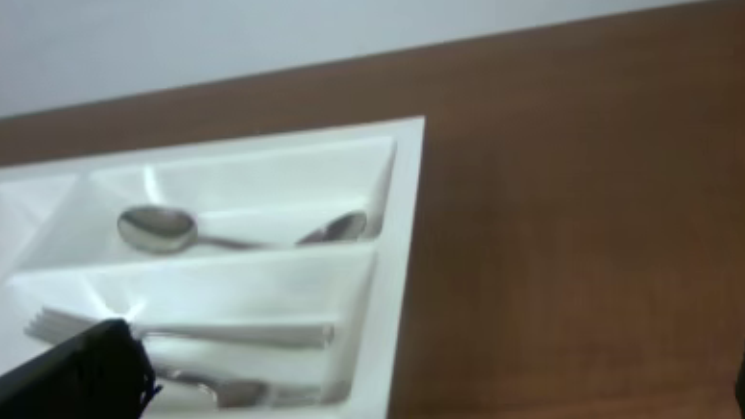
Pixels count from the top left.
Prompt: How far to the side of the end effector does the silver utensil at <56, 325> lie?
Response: 25.5 centimetres left

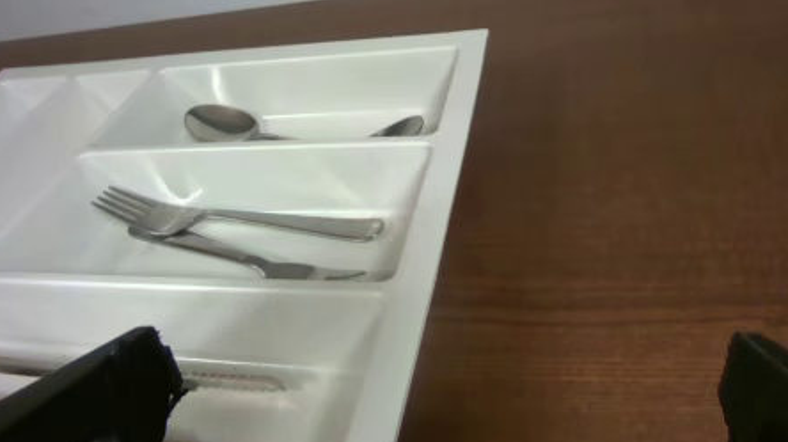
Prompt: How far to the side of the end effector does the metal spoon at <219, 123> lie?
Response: 18.6 centimetres left

